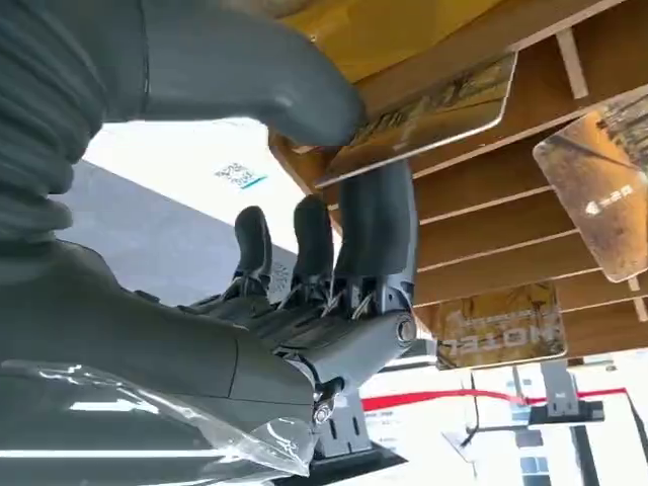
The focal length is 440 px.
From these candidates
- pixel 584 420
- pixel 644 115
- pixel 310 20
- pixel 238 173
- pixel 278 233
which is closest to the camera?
pixel 644 115

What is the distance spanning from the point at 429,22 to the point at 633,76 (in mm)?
62

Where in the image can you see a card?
(430, 113)

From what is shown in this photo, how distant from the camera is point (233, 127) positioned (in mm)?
213

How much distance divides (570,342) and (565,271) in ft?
0.19

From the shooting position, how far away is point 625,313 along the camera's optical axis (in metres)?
0.20

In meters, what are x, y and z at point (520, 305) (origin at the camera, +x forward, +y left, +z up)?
(0.183, -0.086, -0.027)

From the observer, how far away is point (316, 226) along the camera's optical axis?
169mm

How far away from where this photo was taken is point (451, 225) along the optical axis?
0.19 meters

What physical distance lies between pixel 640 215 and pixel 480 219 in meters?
0.07

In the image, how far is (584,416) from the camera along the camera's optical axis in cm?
282.8

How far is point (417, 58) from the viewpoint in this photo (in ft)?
0.46

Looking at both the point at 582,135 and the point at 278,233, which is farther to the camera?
the point at 278,233

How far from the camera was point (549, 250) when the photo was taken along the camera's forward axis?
18.2 cm

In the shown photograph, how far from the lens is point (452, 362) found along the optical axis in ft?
0.62

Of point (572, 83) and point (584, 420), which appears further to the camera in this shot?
point (584, 420)

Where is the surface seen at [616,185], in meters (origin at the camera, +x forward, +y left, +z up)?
(0.127, -0.090, 0.018)

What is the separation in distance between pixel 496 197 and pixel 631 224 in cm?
4.8
